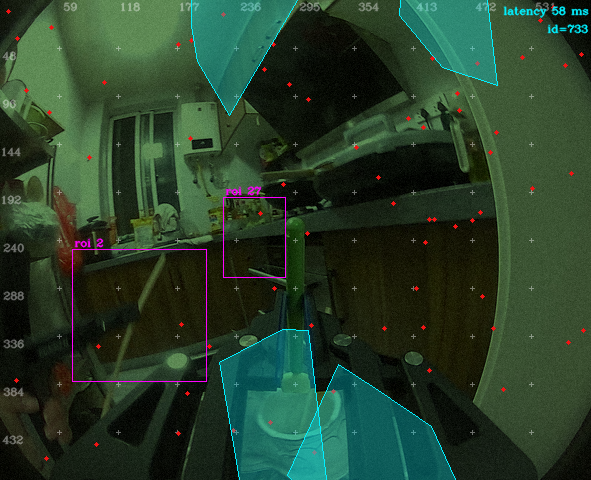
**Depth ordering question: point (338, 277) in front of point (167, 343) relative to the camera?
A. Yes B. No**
A

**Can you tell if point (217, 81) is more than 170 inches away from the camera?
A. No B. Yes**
A

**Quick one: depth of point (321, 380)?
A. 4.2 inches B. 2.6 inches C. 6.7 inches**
B

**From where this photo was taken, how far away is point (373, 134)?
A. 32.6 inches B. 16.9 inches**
B

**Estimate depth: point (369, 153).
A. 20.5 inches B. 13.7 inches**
B

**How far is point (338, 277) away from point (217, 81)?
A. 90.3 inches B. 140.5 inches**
A

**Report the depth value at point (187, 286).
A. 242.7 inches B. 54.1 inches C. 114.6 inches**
B

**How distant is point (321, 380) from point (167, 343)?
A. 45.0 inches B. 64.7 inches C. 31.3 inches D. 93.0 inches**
B

